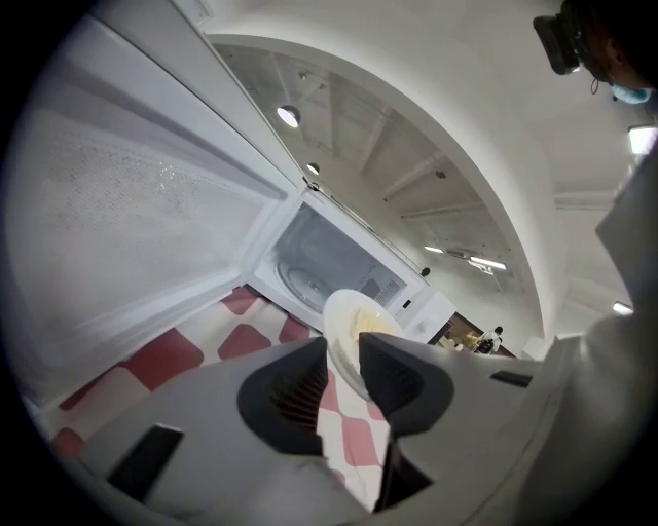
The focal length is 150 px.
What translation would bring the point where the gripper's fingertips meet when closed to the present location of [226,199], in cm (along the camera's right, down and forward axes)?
(-11.7, -11.2, 1.9)

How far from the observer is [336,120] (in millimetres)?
2634

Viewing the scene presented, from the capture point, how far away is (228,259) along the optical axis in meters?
0.206

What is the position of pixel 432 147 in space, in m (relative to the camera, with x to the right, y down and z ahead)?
(1.524, -1.783, 1.929)

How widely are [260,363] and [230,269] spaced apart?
21.7 cm

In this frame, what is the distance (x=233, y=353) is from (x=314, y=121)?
14.523 ft

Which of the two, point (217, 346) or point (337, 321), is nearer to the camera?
point (337, 321)

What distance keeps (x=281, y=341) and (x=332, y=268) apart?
34.4cm

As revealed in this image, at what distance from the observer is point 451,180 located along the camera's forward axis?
2.189m

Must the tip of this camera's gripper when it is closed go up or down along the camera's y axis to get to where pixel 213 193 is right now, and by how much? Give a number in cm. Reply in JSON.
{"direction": "up", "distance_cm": 11.1}

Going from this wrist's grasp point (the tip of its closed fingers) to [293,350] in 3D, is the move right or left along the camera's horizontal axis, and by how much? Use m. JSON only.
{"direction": "left", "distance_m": 0.033}

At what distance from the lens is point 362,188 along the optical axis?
4229 mm

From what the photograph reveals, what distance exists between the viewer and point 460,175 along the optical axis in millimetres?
1973

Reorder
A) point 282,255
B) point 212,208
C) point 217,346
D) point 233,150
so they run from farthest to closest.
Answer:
point 282,255 > point 217,346 > point 212,208 > point 233,150

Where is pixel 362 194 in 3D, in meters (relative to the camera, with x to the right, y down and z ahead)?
(0.738, -1.858, 4.277)

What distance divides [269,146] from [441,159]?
9.896 ft

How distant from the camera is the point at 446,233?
361.6 cm

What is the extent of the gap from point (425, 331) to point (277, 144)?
41.0cm

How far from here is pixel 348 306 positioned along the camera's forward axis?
0.487 feet

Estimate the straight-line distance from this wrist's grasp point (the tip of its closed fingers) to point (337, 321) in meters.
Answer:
0.023

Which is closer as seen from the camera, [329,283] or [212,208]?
[212,208]

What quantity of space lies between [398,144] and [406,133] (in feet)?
1.106

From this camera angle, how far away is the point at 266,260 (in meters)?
0.361

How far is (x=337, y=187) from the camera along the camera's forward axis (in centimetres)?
421.0

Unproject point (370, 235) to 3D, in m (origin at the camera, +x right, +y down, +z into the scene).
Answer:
(0.064, -0.043, 0.287)

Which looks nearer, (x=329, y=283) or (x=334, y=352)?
(x=334, y=352)

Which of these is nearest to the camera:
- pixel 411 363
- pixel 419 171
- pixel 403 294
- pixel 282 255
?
pixel 411 363
